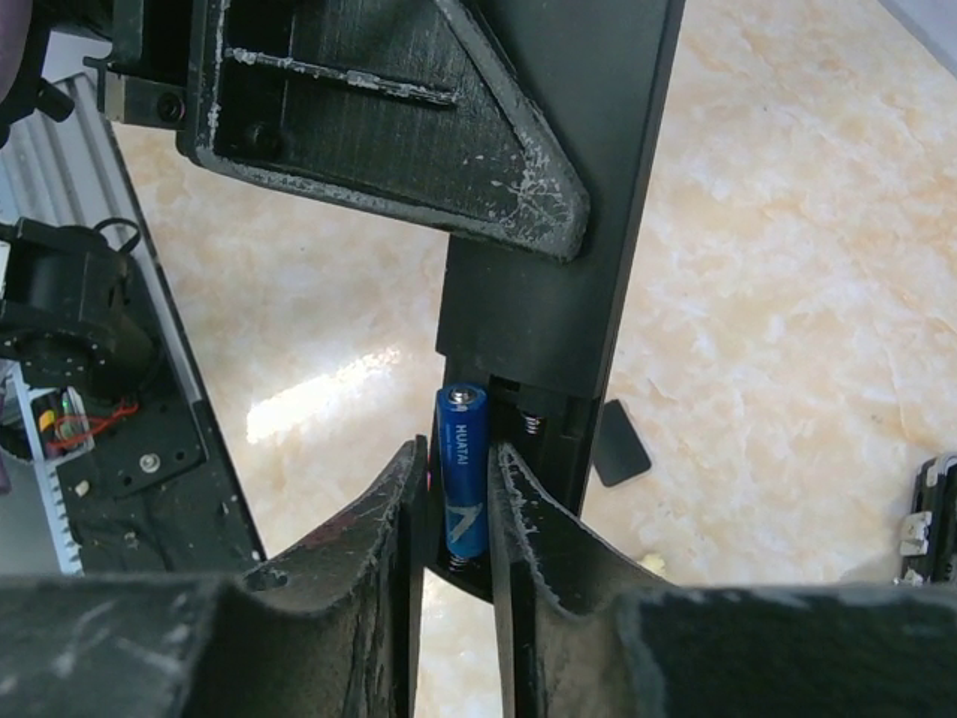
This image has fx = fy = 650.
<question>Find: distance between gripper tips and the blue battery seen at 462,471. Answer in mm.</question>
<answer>11 millimetres.</answer>
